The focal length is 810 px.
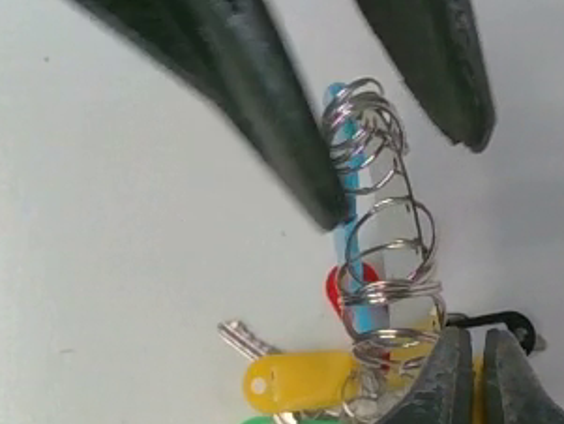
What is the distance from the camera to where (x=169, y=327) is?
13.13 inches

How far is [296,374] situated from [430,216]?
9.0 cm

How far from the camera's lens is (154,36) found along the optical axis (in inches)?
5.37

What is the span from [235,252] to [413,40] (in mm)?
222

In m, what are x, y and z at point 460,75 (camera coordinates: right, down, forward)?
(0.028, -0.021, 0.125)

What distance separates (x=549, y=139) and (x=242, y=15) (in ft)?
0.93

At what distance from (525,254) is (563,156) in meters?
0.05

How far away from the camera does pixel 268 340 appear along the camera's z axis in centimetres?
33.2

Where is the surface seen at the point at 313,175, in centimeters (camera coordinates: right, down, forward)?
(0.5, -0.5, 11.8)

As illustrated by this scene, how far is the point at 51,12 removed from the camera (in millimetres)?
369

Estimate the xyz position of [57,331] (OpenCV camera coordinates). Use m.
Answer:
(-0.082, 0.046, 0.333)

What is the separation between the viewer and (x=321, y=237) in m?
0.34

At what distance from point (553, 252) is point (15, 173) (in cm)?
22.3

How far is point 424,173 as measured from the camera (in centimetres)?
35.6

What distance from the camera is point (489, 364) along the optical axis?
0.12m

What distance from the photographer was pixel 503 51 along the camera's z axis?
37.2 centimetres

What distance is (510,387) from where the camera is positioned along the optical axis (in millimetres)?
105
